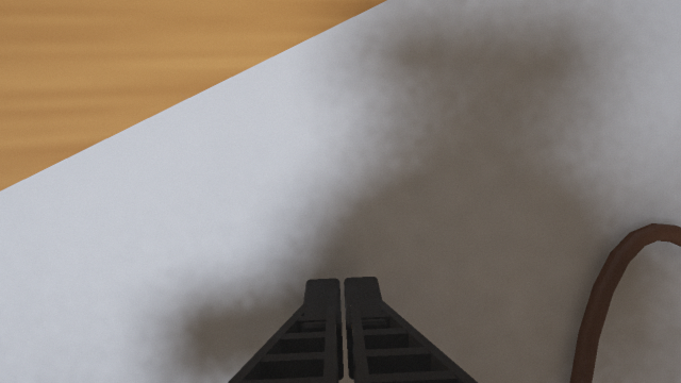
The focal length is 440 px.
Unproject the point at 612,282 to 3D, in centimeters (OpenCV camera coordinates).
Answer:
(7.7, 2.6, 12.4)

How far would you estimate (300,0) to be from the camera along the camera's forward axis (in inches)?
4.21

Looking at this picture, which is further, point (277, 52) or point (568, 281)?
point (568, 281)

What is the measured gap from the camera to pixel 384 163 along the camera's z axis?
0.368 ft

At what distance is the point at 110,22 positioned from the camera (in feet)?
0.316

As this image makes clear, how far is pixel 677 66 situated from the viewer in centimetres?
13.6

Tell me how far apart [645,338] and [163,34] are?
0.160m

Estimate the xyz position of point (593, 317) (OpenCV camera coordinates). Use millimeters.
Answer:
(72, 36, 124)

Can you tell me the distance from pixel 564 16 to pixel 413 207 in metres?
0.072

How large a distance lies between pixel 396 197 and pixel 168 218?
0.055 m

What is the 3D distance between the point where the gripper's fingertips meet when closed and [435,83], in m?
0.061

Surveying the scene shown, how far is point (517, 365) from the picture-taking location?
0.123 m

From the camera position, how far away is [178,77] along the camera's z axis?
0.328ft

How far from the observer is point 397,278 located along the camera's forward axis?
114 millimetres

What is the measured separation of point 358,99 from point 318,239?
37mm

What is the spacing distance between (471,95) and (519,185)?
29 millimetres

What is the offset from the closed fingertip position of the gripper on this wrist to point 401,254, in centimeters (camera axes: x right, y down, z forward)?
(1.5, -1.0, 0.8)

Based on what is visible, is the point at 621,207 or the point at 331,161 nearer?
the point at 331,161

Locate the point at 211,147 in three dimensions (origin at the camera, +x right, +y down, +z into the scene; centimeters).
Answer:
(-3.0, -1.0, 10.1)

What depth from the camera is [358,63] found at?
0.110 m

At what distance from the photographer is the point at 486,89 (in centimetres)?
11.9

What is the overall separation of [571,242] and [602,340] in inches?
1.26
